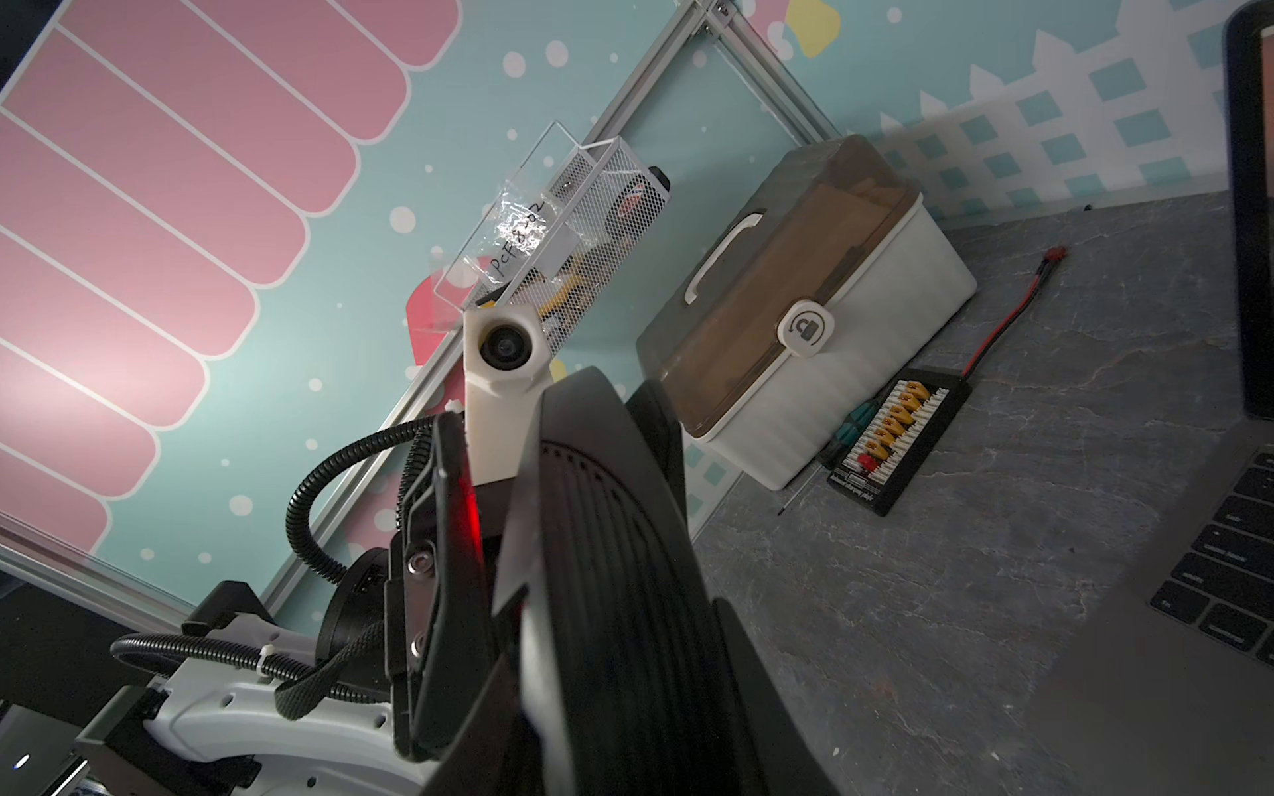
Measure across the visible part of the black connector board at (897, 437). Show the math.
True size ≈ 14.3 cm
Edges: (855, 499), (941, 373)
Size in pixels = √((941 - 855)² + (499 - 373)²) = 153 px
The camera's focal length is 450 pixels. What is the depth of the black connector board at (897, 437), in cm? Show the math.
Depth = focal length × true size / size in pixels = 450 × 14.3 / 153 = 42.1 cm
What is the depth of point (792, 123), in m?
0.636
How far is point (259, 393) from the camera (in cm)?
57.1
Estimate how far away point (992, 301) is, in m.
0.461
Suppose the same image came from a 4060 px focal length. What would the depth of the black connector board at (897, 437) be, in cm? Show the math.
Depth = focal length × true size / size in pixels = 4060 × 14.3 / 153 = 379.5 cm
